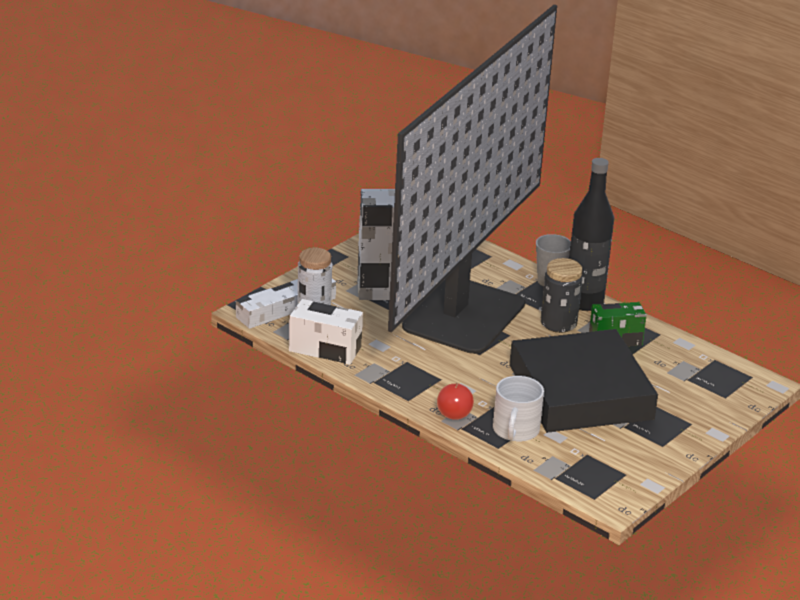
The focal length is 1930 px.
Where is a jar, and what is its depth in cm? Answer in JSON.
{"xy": [561, 295], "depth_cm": 353.5}
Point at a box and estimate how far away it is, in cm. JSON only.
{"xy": [620, 320], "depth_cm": 352.1}
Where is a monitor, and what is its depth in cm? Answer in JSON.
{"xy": [468, 191], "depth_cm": 344.1}
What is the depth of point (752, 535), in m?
4.536
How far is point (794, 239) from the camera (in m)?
5.449
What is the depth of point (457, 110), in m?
3.285
